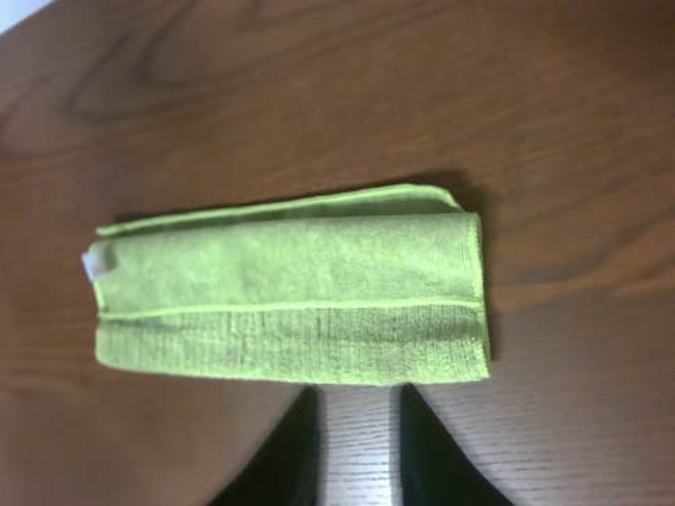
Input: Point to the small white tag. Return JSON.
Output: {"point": [96, 260]}
